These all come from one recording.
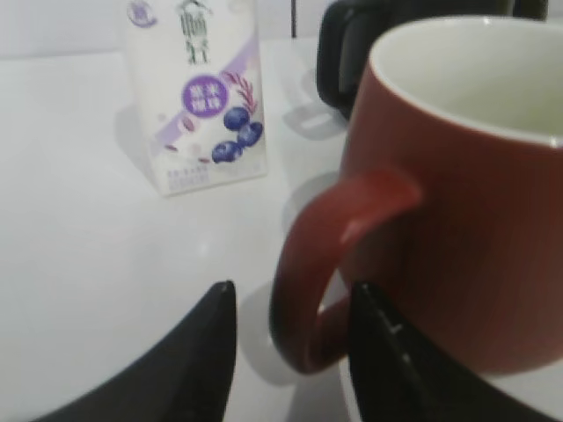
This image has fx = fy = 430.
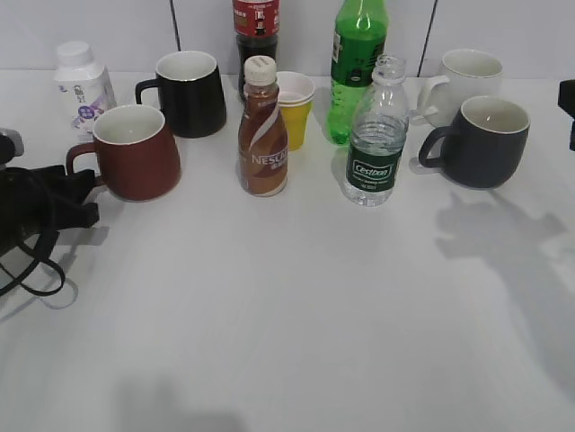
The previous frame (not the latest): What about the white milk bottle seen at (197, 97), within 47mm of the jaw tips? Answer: No.
